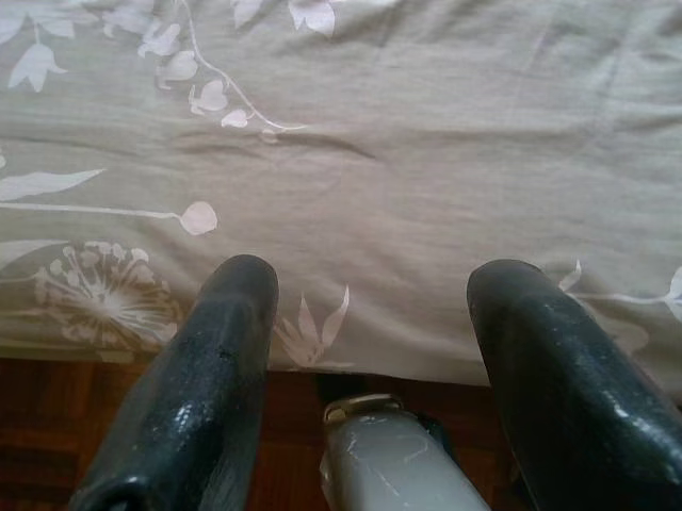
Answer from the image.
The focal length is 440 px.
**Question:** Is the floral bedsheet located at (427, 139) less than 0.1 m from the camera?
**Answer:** no

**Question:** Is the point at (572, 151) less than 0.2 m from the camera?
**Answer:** no

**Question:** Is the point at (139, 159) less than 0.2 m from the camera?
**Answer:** no

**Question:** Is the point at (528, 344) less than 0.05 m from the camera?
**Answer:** no

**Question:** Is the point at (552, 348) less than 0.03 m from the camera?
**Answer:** no

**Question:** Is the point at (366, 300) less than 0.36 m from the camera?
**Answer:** yes

